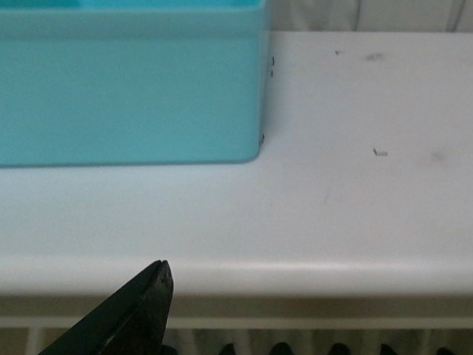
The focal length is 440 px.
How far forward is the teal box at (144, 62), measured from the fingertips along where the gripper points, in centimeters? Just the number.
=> 21.3
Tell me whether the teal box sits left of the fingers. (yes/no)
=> Yes
